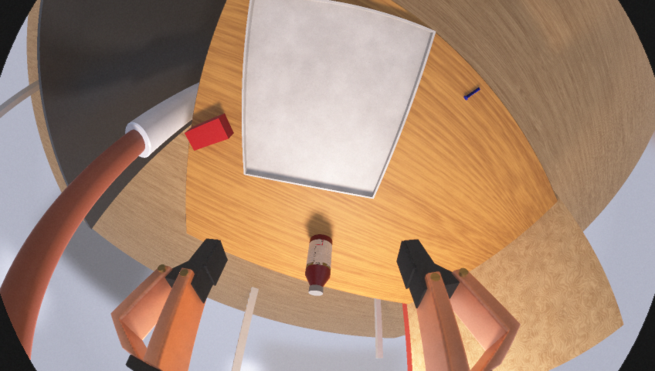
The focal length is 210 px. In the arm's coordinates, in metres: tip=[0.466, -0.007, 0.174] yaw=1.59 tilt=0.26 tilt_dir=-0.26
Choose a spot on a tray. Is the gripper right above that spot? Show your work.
Tray: pixel (327, 92)
Where the gripper would land: (331, 103)
Offset right in the image ≈ -0.007 m
Offset up in the image ≈ 0.016 m
Image right, in the arm's axes = (cos(yaw), sin(yaw)) = (cos(1.59), sin(1.59)) = (-0.019, 1.000)
Image up, in the arm's axes = (-sin(yaw), cos(yaw)) = (-1.000, -0.019)
Move = offset right · image right + offset up · image up = -0.007 · (-0.019, 1.000) + 0.016 · (-1.000, -0.019) = (-0.016, -0.007) m
Target = tip + move = (0.466, -0.007) + (-0.016, -0.007) = (0.450, -0.014) m
Length of the move = √((-0.016)² + (-0.007)²) = 0.017 m
Lined up (within 0.02 m)? 0.017 < 0.02, so yes
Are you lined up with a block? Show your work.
Block: pixel (209, 132)
Where the gripper would land: (331, 103)
Offset right in the image ≈ -0.203 m
Offset up in the image ≈ -0.034 m
Image right, in the arm's axes = (cos(yaw), sin(yaw)) = (cos(1.59), sin(1.59)) = (-0.019, 1.000)
Image up, in the arm's axes = (-sin(yaw), cos(yaw)) = (-1.000, -0.019)
Move = offset right · image right + offset up · image up = -0.203 · (-0.019, 1.000) + (-0.034) · (-1.000, -0.019) = (0.038, -0.202) m
Target = tip + move = (0.466, -0.007) + (0.038, -0.202) = (0.504, -0.209) m
Length of the move = √(0.038² + (-0.202)²) = 0.206 m
Lined up (within 0.02 m)? 0.206 ≥ 0.02, so no
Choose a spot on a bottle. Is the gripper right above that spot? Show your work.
Bottle: pixel (318, 263)
Where the gripper would land: (331, 103)
Offset right in the image ≈ -0.023 m
Offset up in the image ≈ -0.306 m
Image right, in the arm's axes = (cos(yaw), sin(yaw)) = (cos(1.59), sin(1.59)) = (-0.019, 1.000)
Image up, in the arm's axes = (-sin(yaw), cos(yaw)) = (-1.000, -0.019)
Move = offset right · image right + offset up · image up = -0.023 · (-0.019, 1.000) + (-0.306) · (-1.000, -0.019) = (0.306, -0.017) m
Target = tip + move = (0.466, -0.007) + (0.306, -0.017) = (0.772, -0.024) m
Length of the move = √(0.306² + (-0.017)²) = 0.306 m
Lined up (within 0.02 m)? 0.306 ≥ 0.02, so no
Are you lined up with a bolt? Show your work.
Bolt: pixel (471, 93)
Where the gripper would land: (331, 103)
Offset right in the image ≈ 0.216 m
Offset up in the image ≈ 0.039 m
Image right, in the arm's axes = (cos(yaw), sin(yaw)) = (cos(1.59), sin(1.59)) = (-0.019, 1.000)
Image up, in the arm's axes = (-sin(yaw), cos(yaw)) = (-1.000, -0.019)
Move = offset right · image right + offset up · image up = 0.216 · (-0.019, 1.000) + 0.039 · (-1.000, -0.019) = (-0.043, 0.215) m
Target = tip + move = (0.466, -0.007) + (-0.043, 0.215) = (0.423, 0.208) m
Length of the move = √((-0.043)² + 0.215²) = 0.219 m
Lined up (within 0.02 m)? 0.219 ≥ 0.02, so no
